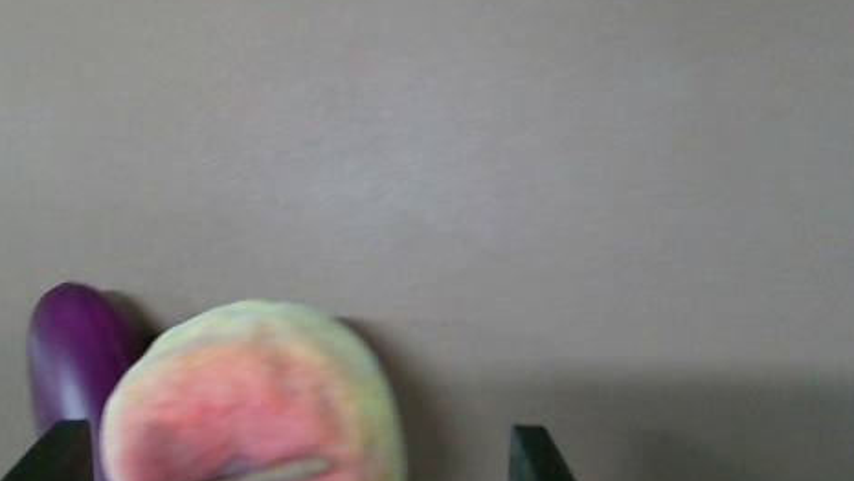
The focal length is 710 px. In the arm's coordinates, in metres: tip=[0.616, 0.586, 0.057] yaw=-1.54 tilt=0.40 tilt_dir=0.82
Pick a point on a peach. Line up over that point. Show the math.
Peach: pixel (254, 456)
Spot straight below the gripper: (306, 441)
Offset right in the picture ≈ -0.011 m
Offset up in the picture ≈ -0.004 m
Picture right, in the arm's axes = (cos(yaw), sin(yaw)) = (cos(-1.54), sin(-1.54)) = (0.031, -1.000)
Picture up, in the arm's axes = (-sin(yaw), cos(yaw)) = (1.000, 0.031)
Move = offset right × picture right + offset up × picture up = -0.011 × (0.031, -1.000) + (-0.004) × (1.000, 0.031) = (-0.004, 0.011) m
New position = tip + move = (0.616, 0.586) + (-0.004, 0.011) = (0.612, 0.597) m
Length of the move = √((-0.004)² + 0.011²) = 0.012 m
Lined up before the move (within 0.02 m)? 0.012 < 0.02, so yes
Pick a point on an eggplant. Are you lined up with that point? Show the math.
Eggplant: pixel (70, 364)
Spot straight below the gripper: (306, 441)
Offset right in the picture ≈ -0.086 m
Offset up in the picture ≈ 0.014 m
Picture right, in the arm's axes = (cos(yaw), sin(yaw)) = (cos(-1.54), sin(-1.54)) = (0.031, -1.000)
Picture up, in the arm's axes = (-sin(yaw), cos(yaw)) = (1.000, 0.031)
Move = offset right × picture right + offset up × picture up = -0.086 × (0.031, -1.000) + 0.014 × (1.000, 0.031) = (0.011, 0.086) m
New position = tip + move = (0.616, 0.586) + (0.011, 0.086) = (0.627, 0.672) m
Length of the move = √(0.011² + 0.086²) = 0.087 m
Lined up (within 0.02 m)? 0.087 ≥ 0.02, so no
